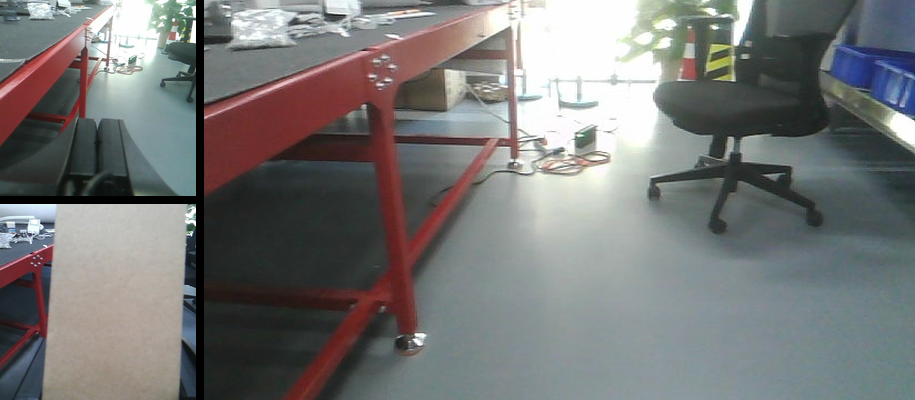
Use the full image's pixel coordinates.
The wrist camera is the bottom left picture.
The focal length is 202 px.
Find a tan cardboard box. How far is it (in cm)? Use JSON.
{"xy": [116, 302], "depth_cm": 7.6}
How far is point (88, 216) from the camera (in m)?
0.078
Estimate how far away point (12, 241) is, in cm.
111.8
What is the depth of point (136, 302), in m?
0.076
